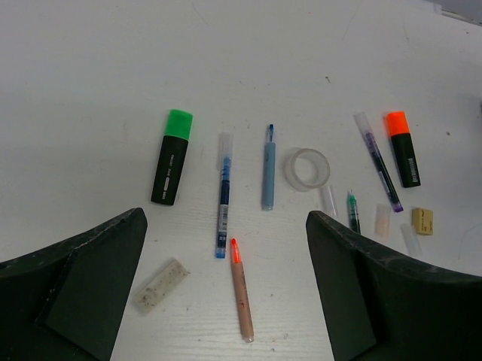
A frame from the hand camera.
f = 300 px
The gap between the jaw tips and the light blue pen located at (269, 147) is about 21.8 centimeters.
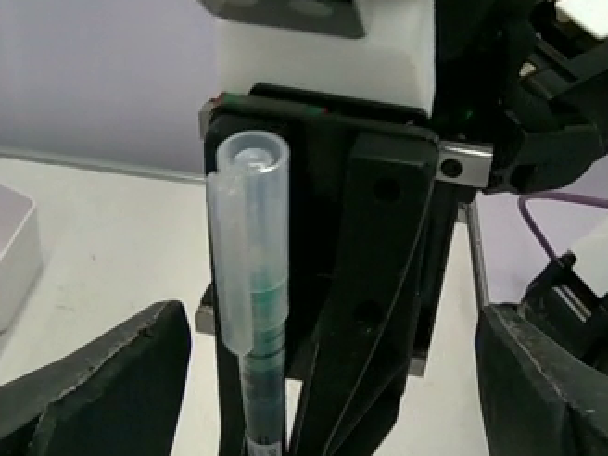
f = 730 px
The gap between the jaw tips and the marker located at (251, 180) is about 4.4 centimeters.
